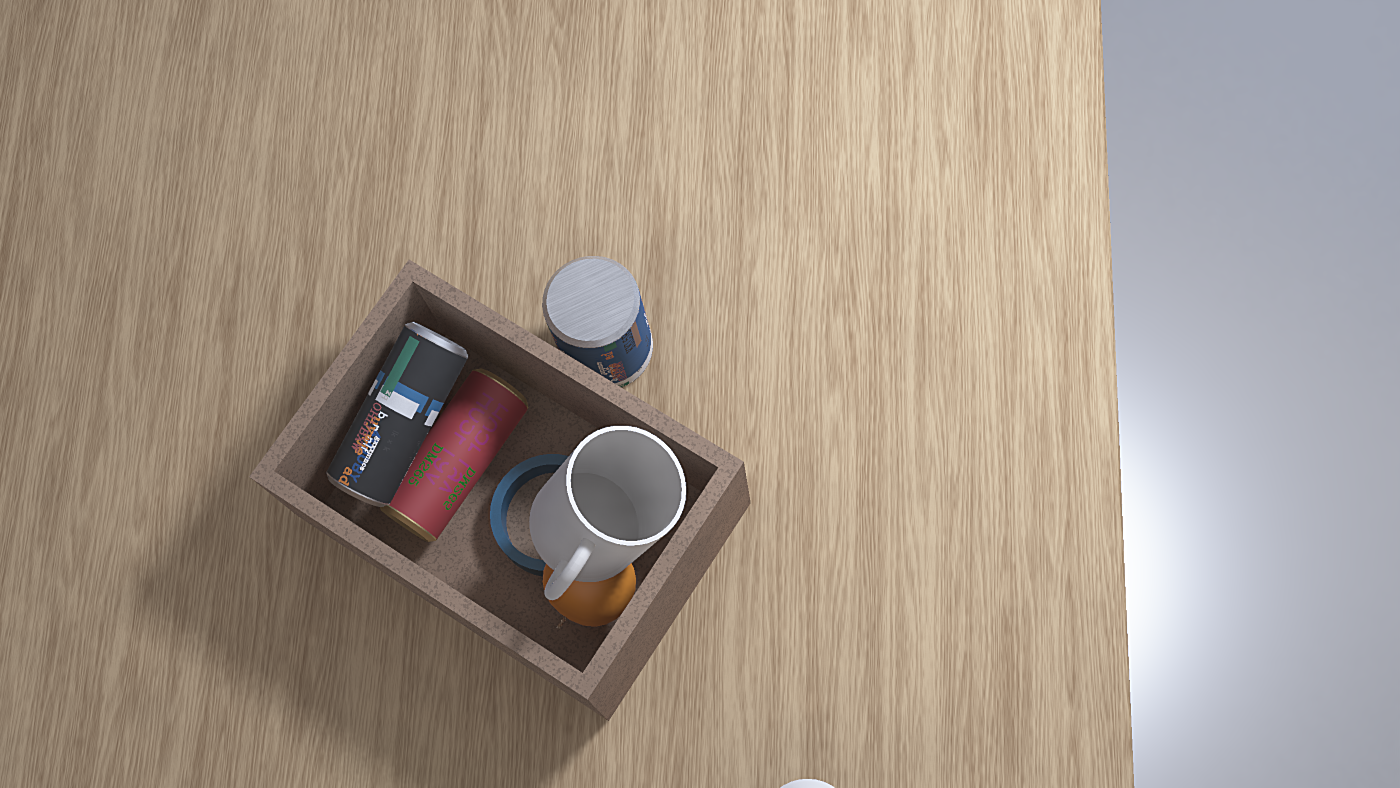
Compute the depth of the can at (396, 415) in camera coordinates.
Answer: 1.24 m
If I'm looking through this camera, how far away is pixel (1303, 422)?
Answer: 1.94 m
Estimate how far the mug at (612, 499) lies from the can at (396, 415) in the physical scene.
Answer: 0.17 m
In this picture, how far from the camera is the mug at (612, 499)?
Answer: 1.24 m
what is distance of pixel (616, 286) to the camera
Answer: 1.26 m
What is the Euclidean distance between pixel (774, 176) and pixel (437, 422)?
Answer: 0.35 m
